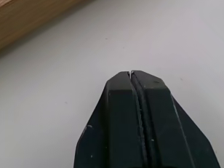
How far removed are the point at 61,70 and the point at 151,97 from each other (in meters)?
0.049

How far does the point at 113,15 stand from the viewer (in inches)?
4.81

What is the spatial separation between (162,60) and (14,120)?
6.1 centimetres

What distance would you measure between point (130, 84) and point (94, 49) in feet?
0.134

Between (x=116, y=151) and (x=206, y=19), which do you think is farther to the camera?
(x=206, y=19)

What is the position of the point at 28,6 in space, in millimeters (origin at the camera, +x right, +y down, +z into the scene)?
(-30, -28, 100)

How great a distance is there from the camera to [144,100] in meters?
0.073

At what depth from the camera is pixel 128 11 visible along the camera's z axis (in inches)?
4.86

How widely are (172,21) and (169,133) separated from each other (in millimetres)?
71

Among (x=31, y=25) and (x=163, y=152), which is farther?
(x=31, y=25)

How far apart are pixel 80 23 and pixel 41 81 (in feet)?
0.098

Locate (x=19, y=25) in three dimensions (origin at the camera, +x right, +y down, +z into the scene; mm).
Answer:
(-34, -22, 104)

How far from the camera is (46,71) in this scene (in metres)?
0.109

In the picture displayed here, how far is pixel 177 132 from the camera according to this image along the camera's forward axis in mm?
65

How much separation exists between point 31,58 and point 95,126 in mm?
52

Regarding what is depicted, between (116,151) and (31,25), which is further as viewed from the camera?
(31,25)

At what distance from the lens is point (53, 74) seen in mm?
109

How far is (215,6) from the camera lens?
0.128 metres

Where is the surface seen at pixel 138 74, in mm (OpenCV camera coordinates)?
(8, -3, 87)

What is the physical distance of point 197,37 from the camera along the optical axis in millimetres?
121

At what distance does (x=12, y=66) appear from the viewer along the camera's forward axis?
108mm
